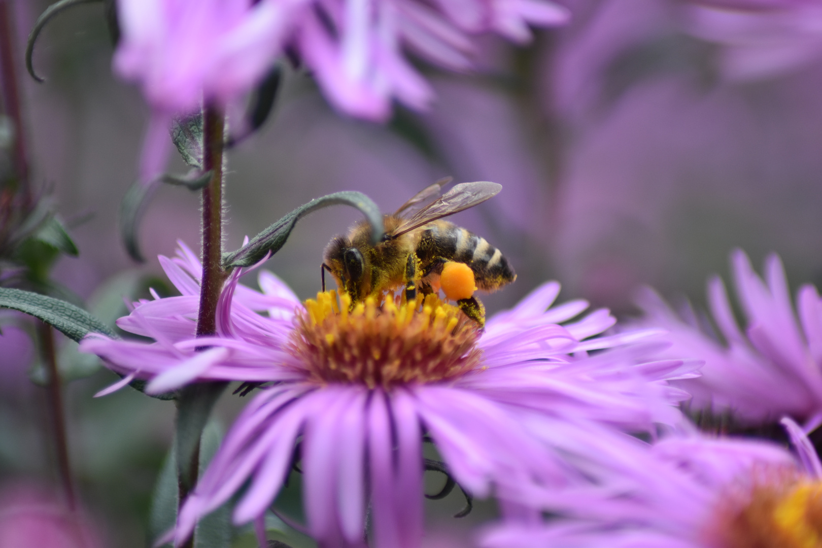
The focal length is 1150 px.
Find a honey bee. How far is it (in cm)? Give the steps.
Location: (421, 251)
Endpoints: (322, 265), (498, 250)
Span in the image = √((498 - 322)² + (265 - 250)²) = 177 px
Real span ≈ 1.5 cm
Distance from the camera = focal length · real span / span in the image = 1150 · 1.5 / 177 = 9.7 cm
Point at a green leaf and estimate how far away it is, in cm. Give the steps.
Location: (290, 220)
Endpoints: (223, 256), (372, 200)
Span in the image = √((372 - 223)² + (256 - 200)²) = 159 px
Real span ≈ 1.0 cm
Distance from the camera = focal length · real span / span in the image = 1150 · 1.0 / 159 = 7.2 cm
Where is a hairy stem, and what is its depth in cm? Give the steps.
Location: (212, 221)
Endpoints: (209, 334), (215, 107)
Span in the image = √((215 - 209)² + (334 - 107)²) = 227 px
Real span ≈ 1.4 cm
Distance from the camera = focal length · real span / span in the image = 1150 · 1.4 / 227 = 7.1 cm
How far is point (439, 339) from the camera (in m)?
0.085
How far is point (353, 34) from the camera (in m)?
0.066
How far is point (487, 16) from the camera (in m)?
0.076
